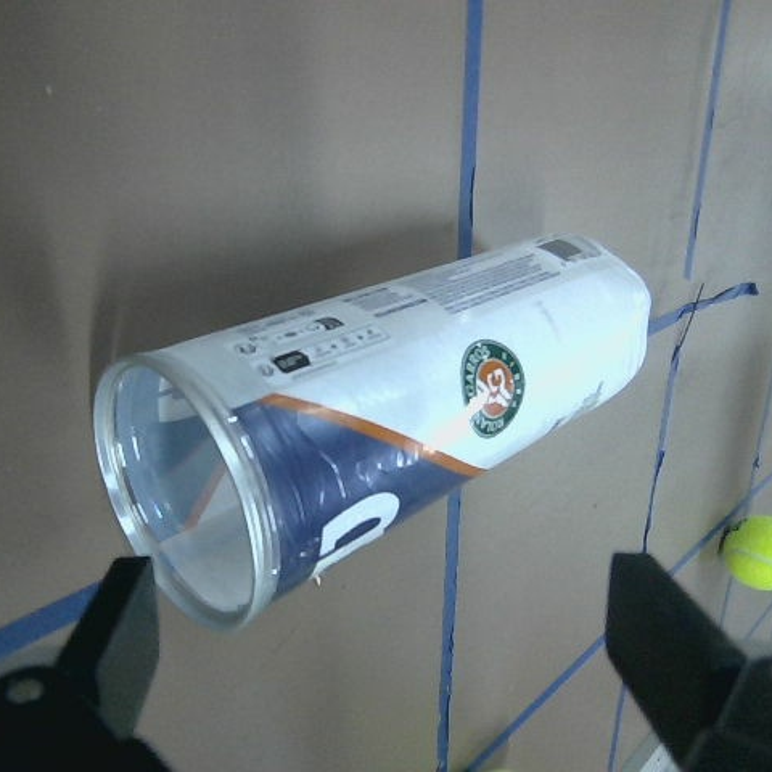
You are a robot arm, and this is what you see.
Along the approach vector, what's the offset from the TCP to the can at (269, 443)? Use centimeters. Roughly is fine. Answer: 2 cm
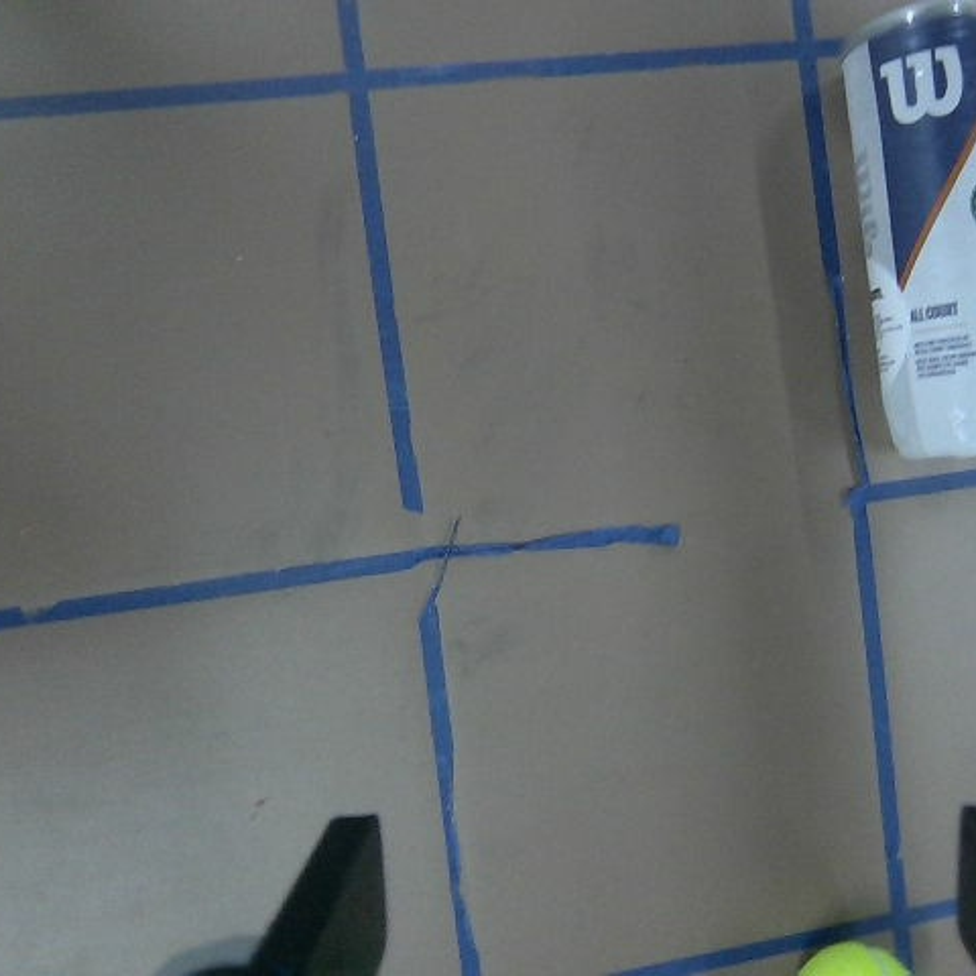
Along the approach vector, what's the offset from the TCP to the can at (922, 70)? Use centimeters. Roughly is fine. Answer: 31 cm
